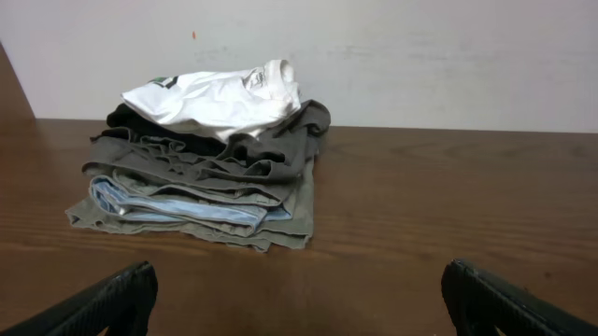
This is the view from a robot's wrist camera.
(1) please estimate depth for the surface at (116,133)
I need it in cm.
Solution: ~37.6 cm
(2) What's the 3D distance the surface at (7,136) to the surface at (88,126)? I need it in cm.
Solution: ~12.3 cm
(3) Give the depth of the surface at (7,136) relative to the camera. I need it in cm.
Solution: ~54.0 cm
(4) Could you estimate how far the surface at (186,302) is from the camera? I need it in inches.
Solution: ~10.7 in
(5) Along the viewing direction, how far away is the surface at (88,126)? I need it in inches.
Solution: ~23.2 in
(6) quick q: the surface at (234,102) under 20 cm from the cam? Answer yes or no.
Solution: no
